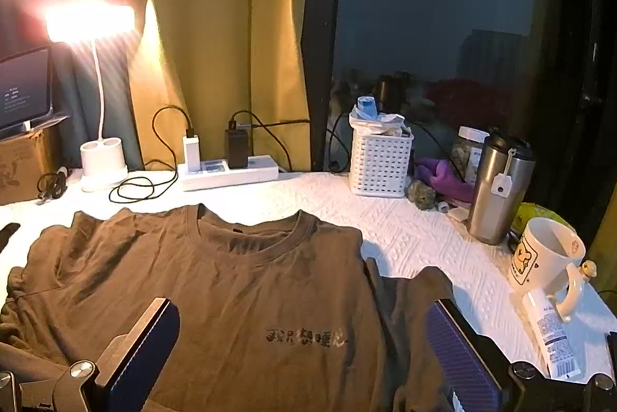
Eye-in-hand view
Where, right or left, would the mug be in a top-bottom flipped copy of the picture?
Answer:
Right
If the robot was trying to centre the mug, did its aim overshoot to the left?
Answer:
Yes
